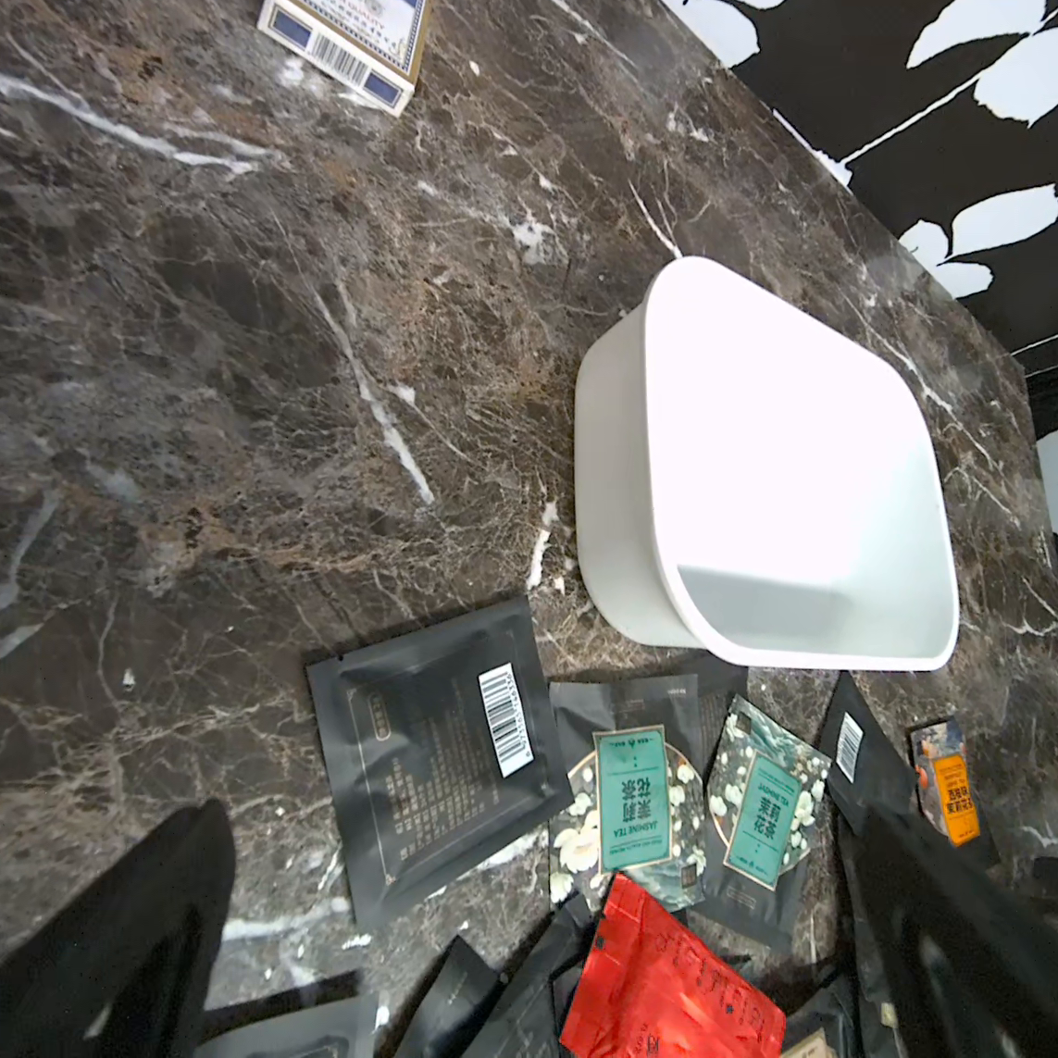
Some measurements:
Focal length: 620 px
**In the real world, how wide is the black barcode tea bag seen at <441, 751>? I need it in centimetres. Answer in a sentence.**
From the image, the width of the black barcode tea bag seen at <441, 751> is estimated at 8.6 centimetres.

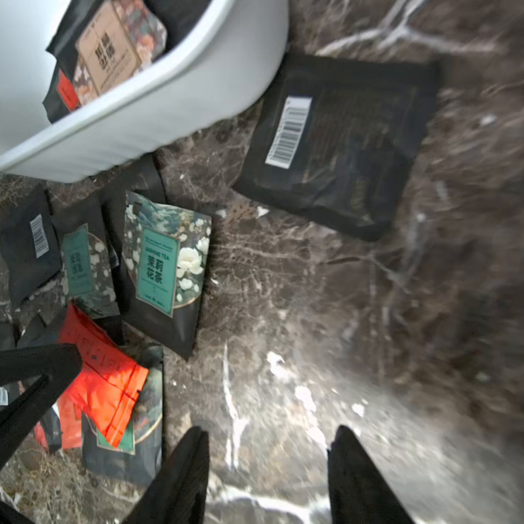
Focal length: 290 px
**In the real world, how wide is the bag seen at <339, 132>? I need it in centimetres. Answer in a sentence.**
From the image, the width of the bag seen at <339, 132> is estimated at 8.8 centimetres.

